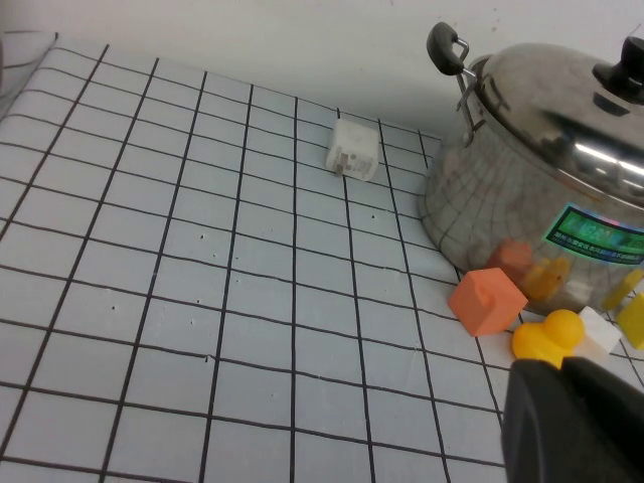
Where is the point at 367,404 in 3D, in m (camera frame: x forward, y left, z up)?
(0.391, -0.032, -0.099)

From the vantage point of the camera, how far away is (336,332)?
43.0cm

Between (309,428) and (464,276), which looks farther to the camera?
(464,276)

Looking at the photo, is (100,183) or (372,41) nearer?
(100,183)

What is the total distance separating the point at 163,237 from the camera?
1.469 feet

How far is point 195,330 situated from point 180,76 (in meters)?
0.349

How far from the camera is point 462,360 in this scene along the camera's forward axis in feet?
1.472

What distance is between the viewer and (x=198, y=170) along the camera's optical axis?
1.726ft

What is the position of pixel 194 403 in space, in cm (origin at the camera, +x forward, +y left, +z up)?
(35.2, 7.1, -8.8)

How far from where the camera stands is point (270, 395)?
372mm

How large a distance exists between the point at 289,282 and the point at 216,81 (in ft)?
1.006

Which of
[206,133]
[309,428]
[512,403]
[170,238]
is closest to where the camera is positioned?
[512,403]

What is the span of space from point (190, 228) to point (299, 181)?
0.135 metres

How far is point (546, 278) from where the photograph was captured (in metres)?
0.494

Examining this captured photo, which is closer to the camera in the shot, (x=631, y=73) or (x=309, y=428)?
(x=309, y=428)

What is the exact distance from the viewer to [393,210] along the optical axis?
577mm

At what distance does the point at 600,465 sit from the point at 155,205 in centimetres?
43.2

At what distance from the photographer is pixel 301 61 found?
0.674 m

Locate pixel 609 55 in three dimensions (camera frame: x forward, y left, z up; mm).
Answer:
(679, -323, 215)

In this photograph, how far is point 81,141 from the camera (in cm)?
50.4

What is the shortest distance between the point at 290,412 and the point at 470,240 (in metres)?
0.231

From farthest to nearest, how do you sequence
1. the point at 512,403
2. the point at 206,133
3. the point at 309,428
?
the point at 206,133 > the point at 309,428 > the point at 512,403

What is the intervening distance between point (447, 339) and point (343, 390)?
10.9cm
